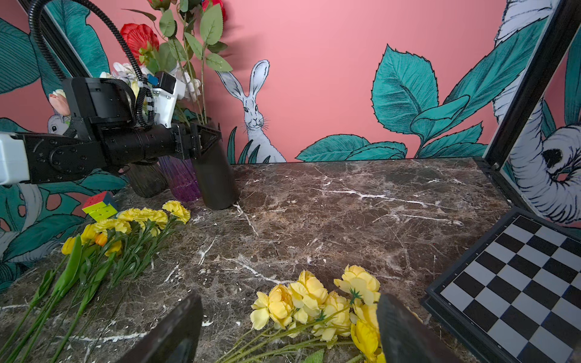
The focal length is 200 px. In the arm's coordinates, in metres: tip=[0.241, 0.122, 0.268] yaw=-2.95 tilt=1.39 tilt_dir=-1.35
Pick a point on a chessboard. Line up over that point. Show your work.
Chessboard: at (505, 299)
Going straight down, the gripper lands: below the image
Error right in the image ≈ 0.256 m
Error up in the image ≈ 0.089 m
Image right, in the arm's axes = (cos(yaw), sin(yaw)) = (cos(-2.95), sin(-2.95)) = (-0.982, -0.190)
Image up, in the arm's axes = (-sin(yaw), cos(yaw)) = (0.190, -0.982)
Move = error right × image right + error up × image up = 0.256 × (-0.982, -0.190) + 0.089 × (0.190, -0.982) = (-0.234, -0.136) m
Target = tip + move = (0.241, 0.122) + (-0.234, -0.136) = (0.007, -0.014) m
Length of the move = √((-0.234)² + (-0.136)²) = 0.271 m
Lined up before moving (within 0.02 m)? 0.271 ≥ 0.02, so no
